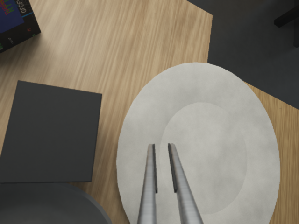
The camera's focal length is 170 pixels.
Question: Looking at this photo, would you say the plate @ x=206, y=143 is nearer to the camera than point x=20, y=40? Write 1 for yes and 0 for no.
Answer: 0

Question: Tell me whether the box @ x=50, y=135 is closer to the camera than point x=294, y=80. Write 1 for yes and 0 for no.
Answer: 1

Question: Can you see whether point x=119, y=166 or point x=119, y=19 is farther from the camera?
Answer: Point x=119, y=19.

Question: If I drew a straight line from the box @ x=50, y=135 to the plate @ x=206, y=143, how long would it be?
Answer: 7.7 in.

